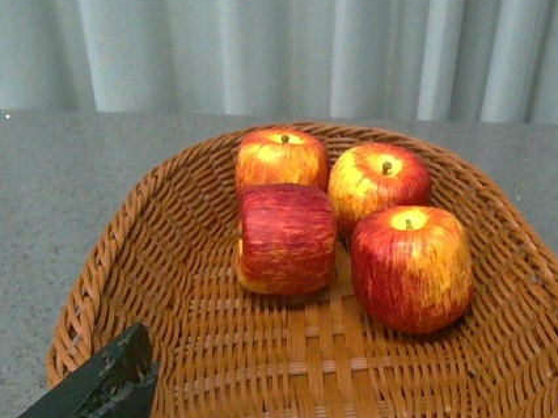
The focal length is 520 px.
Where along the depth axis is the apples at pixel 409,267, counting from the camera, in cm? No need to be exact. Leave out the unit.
26
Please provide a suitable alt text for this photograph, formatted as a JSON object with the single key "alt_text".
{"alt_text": "Red and yellow apples grouped together in a brown woven basket, with a dark gripper at the lower left."}
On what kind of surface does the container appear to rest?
A grey, speckled surface
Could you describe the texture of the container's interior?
The interior has a woven, wicker-like texture of interlaced brown strands.
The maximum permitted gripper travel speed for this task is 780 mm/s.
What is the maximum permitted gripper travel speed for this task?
780 mm/s
